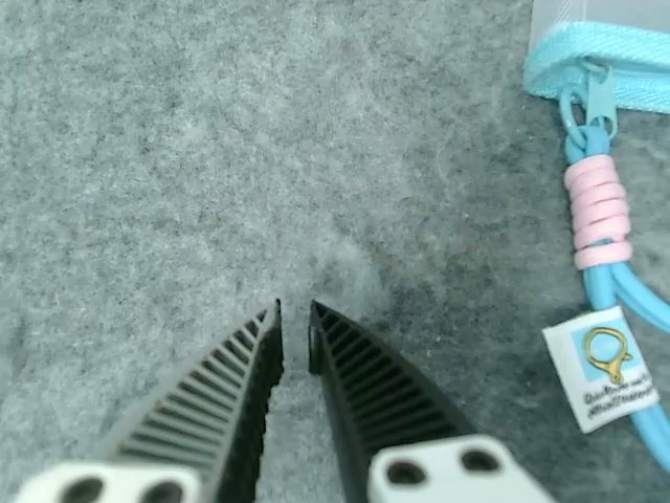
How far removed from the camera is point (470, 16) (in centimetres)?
15.4

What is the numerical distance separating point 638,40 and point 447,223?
2.73 inches

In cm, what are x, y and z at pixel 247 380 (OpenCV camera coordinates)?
(-1.8, 2.6, 9.6)

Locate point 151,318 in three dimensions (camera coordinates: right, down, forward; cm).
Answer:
(-5.5, 1.9, 14.3)

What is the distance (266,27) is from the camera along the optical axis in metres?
0.158

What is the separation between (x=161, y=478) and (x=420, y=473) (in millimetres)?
38

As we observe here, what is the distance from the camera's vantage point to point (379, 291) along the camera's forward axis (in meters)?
0.139

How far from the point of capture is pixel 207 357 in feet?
0.336

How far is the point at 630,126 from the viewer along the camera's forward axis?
14.2 centimetres

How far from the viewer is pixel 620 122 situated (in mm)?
142

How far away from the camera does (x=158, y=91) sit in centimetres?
15.7

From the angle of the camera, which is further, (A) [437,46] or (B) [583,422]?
(A) [437,46]

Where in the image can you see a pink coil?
[597, 213]

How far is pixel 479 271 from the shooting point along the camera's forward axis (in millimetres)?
138

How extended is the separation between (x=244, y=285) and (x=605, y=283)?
102mm

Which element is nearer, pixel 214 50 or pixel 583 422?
pixel 583 422

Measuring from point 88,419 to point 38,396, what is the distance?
0.017m

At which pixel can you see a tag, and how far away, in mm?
(606, 367), 126 mm
